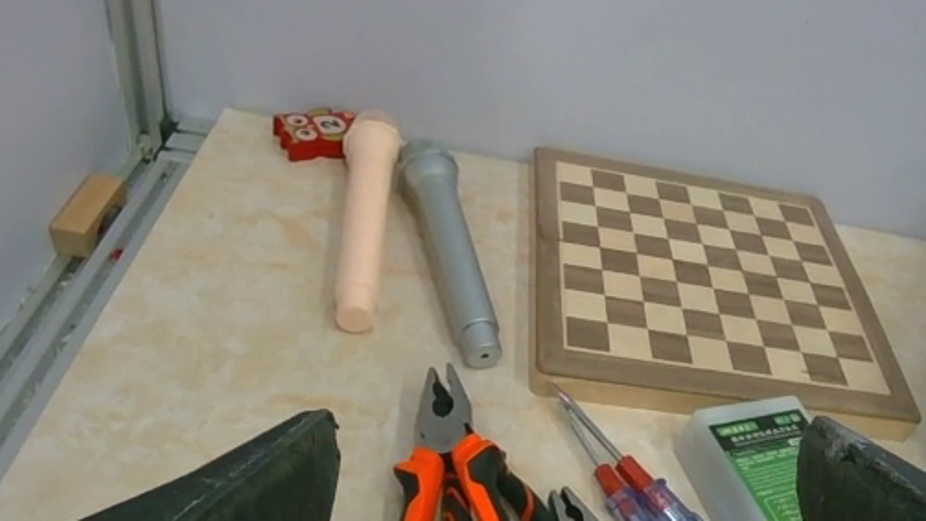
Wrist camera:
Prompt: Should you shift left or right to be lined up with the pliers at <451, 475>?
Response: left

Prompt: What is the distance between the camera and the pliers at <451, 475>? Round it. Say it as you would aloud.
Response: forty-five centimetres

